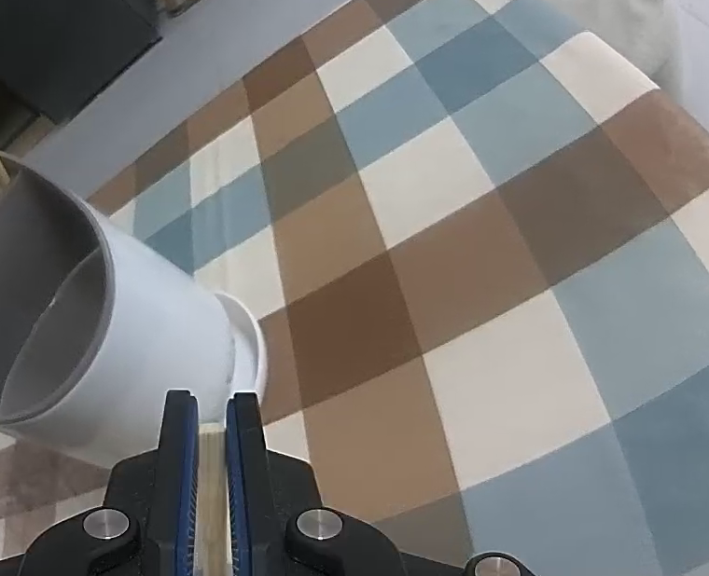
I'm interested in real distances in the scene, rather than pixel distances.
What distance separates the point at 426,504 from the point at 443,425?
3.2cm

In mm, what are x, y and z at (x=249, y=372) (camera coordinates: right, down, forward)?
(-49, 40, 269)

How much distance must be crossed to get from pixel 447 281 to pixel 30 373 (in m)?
0.183

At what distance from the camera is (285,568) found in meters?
0.075

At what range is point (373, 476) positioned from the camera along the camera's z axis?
228 mm

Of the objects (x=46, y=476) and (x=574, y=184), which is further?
(x=46, y=476)

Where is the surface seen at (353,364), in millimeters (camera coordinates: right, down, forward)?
(0, 35, 262)

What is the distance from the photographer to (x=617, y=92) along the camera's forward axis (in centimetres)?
25.6

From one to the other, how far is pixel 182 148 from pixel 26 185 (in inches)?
9.61

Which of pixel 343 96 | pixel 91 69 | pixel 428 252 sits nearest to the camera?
pixel 428 252

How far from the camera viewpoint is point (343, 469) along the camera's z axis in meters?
0.236

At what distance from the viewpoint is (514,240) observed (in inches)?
9.87

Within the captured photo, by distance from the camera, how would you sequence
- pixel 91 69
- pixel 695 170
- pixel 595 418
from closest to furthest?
pixel 595 418 → pixel 695 170 → pixel 91 69

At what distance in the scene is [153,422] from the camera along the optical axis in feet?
0.738

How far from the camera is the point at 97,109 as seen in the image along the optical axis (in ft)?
5.288

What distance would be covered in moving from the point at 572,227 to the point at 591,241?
0.47 inches

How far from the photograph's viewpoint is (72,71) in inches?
62.36

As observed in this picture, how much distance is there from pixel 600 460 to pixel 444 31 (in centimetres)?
27.7

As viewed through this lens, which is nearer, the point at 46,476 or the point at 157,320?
the point at 157,320

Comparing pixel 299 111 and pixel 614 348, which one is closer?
pixel 614 348

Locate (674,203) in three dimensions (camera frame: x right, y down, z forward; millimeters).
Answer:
(138, -32, 215)

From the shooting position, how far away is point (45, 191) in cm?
21.5

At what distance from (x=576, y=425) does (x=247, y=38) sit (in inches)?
51.87
